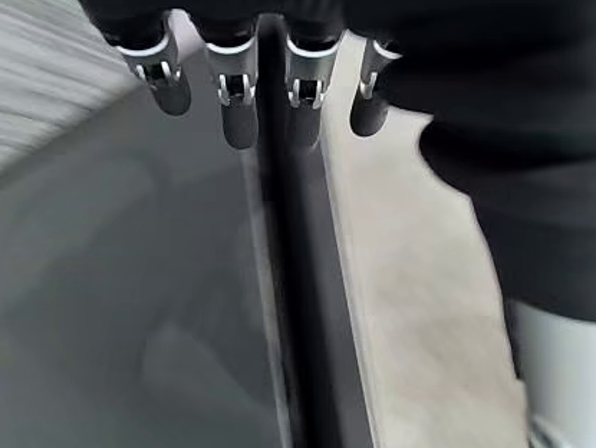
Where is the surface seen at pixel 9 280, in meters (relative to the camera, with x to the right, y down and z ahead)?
(-0.248, 0.048, 0.390)

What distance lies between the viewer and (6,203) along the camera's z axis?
1.318 ft

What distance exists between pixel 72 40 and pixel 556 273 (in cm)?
94.1

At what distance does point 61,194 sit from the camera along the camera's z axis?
0.354 m

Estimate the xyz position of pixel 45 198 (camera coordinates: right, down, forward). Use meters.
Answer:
(-0.205, -0.021, 0.366)

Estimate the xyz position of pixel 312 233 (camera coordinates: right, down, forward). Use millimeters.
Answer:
(7, 5, 229)

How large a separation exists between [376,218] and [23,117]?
0.724m

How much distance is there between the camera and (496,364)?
19.7 centimetres

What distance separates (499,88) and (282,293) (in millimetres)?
193

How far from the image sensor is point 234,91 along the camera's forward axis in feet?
0.481

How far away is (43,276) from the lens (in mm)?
360

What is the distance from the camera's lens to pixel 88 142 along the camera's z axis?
1.111 feet

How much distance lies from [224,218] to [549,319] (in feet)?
0.672

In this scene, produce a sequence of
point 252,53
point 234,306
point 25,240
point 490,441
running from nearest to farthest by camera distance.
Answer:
1. point 252,53
2. point 490,441
3. point 234,306
4. point 25,240

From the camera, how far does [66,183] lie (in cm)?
35.1

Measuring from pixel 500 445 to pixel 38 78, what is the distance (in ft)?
2.759

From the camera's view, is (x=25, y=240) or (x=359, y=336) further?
(x=25, y=240)

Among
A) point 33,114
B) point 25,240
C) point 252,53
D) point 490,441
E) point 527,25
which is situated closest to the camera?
point 527,25

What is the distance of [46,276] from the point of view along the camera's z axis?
35.8 cm

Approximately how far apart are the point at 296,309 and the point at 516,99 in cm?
19.0

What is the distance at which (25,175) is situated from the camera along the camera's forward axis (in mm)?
387

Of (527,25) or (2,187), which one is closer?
(527,25)

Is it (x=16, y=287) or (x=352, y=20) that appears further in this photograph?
(x=16, y=287)
